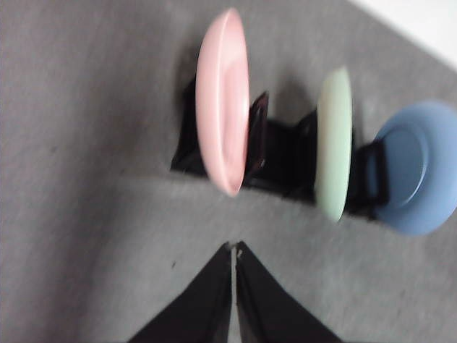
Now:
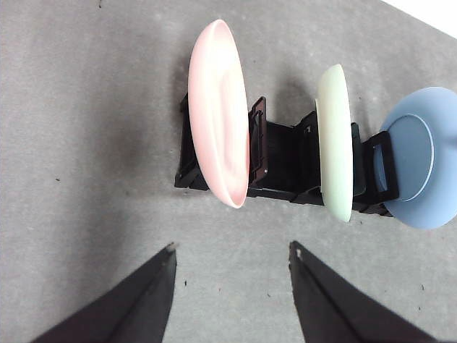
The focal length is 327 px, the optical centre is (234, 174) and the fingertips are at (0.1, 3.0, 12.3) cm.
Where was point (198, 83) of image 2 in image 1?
[207, 71]
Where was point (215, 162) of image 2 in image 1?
[217, 144]
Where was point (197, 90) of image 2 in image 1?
[204, 78]
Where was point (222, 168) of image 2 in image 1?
[221, 155]
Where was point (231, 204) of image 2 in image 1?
[226, 191]
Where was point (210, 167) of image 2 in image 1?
[212, 149]
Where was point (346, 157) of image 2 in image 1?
[343, 156]
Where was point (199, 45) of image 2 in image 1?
[210, 33]
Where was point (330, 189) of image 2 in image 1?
[324, 188]
